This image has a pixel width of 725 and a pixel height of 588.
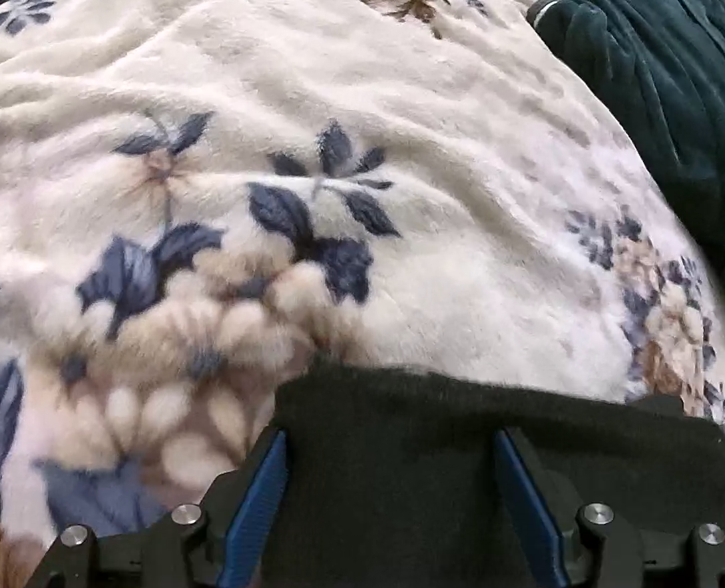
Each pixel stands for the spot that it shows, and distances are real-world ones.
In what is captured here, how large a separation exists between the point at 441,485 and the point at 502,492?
2.1 cm

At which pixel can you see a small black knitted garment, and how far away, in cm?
(452,579), 10.2 cm

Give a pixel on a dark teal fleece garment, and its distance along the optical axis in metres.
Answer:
(719, 153), 0.250 metres

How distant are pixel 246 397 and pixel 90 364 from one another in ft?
0.172

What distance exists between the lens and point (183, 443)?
109mm

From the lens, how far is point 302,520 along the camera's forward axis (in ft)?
0.360

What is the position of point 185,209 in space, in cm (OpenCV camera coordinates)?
(-6.4, -3.1, 13.6)

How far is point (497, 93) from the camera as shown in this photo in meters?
0.235

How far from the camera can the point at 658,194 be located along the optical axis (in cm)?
28.3

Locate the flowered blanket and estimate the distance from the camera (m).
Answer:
(286, 93), 0.170 m

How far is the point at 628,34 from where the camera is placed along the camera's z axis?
0.289m

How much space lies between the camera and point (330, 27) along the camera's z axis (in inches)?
7.91

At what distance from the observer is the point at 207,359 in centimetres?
12.0

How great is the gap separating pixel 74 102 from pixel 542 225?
0.778ft

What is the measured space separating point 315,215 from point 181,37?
126 millimetres

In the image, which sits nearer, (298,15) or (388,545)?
(388,545)

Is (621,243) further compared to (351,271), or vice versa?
(621,243)

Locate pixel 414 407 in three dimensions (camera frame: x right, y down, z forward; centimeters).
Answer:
(1.6, 3.5, 12.4)

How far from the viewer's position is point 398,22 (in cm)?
22.6
